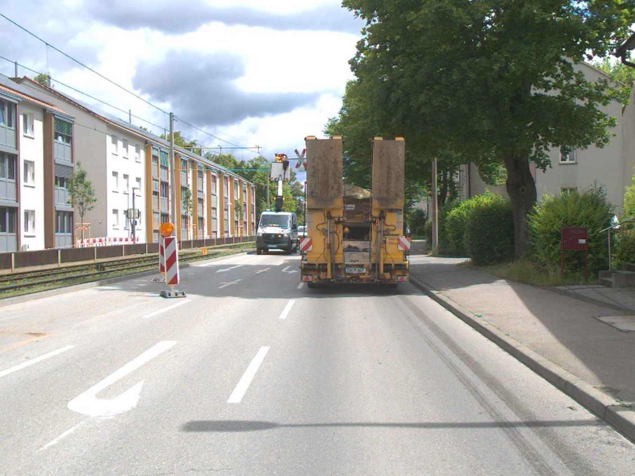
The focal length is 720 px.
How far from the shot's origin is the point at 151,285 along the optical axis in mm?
19608

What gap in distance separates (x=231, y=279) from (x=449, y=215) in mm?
15470

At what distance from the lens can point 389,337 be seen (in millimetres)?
10252

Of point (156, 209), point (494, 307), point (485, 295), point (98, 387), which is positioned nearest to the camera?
point (98, 387)

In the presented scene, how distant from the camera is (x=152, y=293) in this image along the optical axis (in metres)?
17.5

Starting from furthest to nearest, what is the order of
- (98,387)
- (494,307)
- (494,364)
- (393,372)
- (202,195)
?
(202,195) > (494,307) > (494,364) > (393,372) > (98,387)

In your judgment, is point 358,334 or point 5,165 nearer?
point 358,334

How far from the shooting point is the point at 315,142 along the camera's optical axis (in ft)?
53.0

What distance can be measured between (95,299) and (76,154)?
39.7 metres

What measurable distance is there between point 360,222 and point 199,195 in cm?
5244

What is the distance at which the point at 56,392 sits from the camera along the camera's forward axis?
702cm

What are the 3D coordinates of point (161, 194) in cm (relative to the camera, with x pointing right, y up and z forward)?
(-1370, 364, 6461)

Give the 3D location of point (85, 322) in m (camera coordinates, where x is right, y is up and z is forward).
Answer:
(-3.80, -1.33, 12.13)

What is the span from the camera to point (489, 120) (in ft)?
67.9

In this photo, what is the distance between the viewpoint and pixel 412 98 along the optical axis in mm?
19830

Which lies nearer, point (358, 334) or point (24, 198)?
point (358, 334)

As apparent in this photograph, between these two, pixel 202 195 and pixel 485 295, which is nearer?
pixel 485 295

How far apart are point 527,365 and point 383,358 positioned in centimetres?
169

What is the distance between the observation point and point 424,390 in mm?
6839

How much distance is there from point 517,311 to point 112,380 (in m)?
7.27

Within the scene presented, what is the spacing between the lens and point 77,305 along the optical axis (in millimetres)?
14687

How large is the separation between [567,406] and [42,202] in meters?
40.6

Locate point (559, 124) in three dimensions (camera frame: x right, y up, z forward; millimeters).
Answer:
(6855, 3073, 20207)
